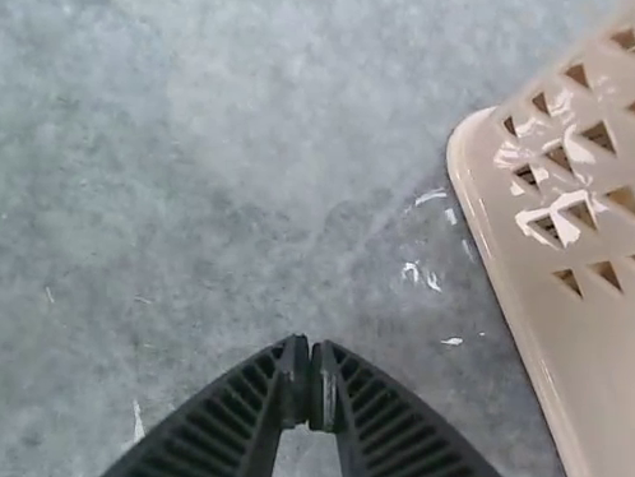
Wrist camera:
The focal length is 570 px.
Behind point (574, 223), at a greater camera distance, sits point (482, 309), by 43 mm.
